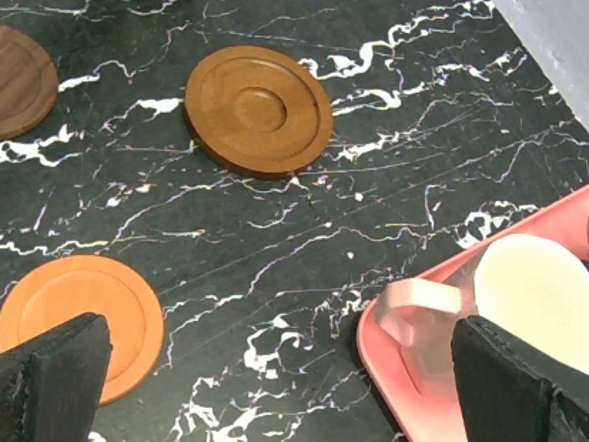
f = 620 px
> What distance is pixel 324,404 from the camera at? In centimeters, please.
37.9 cm
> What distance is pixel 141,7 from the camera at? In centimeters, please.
47.5 cm
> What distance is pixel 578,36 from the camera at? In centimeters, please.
57.1 cm
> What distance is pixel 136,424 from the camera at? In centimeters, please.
34.3 cm
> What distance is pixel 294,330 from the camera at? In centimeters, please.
39.6 cm
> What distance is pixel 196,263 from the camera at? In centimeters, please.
39.7 cm
